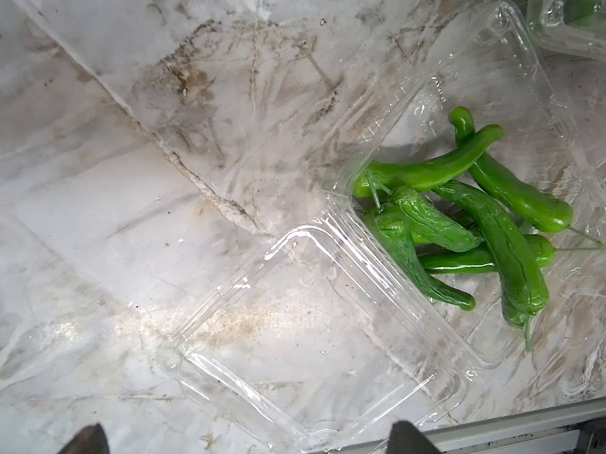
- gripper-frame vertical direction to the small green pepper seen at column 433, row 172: up
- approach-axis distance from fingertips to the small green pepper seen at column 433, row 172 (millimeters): 157
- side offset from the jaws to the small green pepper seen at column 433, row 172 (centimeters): right by 12
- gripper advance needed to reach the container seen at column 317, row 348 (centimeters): 13
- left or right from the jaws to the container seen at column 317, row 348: right
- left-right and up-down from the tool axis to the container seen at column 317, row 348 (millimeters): right by 48 / down by 94
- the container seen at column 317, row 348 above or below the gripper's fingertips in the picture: above
